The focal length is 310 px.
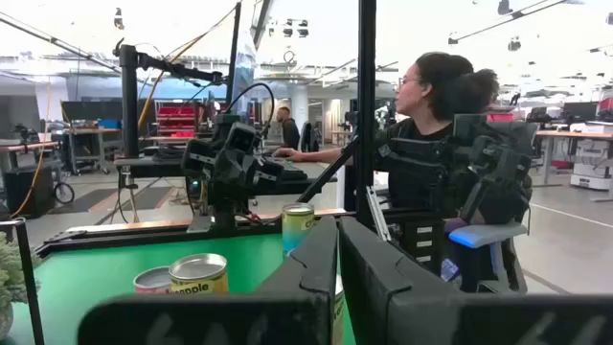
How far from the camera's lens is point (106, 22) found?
447.6 cm

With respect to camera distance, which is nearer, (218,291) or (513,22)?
(218,291)

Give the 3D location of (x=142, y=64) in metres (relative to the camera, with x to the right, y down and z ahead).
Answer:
(-0.612, -0.406, 1.128)

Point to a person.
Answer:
(432, 114)

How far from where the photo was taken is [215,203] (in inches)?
28.90

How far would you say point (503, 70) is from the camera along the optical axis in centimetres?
452.6

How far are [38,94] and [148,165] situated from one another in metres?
5.34

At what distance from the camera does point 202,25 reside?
13.825 feet

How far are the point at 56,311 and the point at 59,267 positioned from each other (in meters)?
0.18

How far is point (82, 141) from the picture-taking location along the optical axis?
5281 mm

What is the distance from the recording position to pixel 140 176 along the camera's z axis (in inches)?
43.16

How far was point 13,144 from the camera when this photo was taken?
3929 mm

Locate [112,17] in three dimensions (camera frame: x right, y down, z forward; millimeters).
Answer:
(-2846, -2282, 4441)

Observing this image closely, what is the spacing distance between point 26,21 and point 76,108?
4.246ft

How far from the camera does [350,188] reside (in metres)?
0.88

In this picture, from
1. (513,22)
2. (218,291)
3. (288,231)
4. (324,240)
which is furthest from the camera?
(513,22)

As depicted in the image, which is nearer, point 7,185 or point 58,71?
point 7,185

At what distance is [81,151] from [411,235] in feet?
20.12
